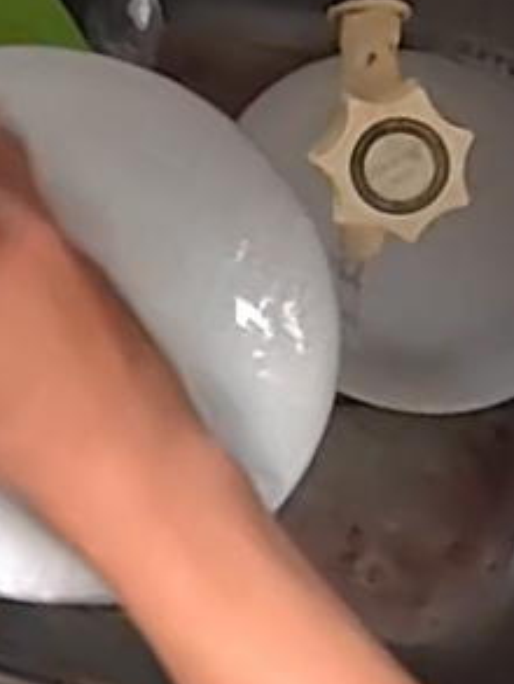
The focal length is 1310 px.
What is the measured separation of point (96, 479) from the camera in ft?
1.182

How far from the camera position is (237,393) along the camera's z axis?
0.453 metres

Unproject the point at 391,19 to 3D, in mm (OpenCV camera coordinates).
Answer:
(49, -118, 476)

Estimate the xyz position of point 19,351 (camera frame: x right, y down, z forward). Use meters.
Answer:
(-0.067, 0.003, 0.368)

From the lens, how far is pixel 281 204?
0.479 m

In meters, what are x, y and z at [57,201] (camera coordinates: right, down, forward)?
(-0.070, -0.049, 0.453)

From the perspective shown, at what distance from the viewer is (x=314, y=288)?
18.59 inches

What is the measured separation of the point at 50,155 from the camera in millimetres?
455

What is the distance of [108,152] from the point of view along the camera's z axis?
46.5 cm

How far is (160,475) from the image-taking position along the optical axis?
14.40 inches

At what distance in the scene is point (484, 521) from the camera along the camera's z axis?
0.664 metres

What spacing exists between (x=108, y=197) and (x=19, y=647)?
256 millimetres

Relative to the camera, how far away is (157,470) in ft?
1.202

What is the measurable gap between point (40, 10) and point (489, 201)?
0.250 metres
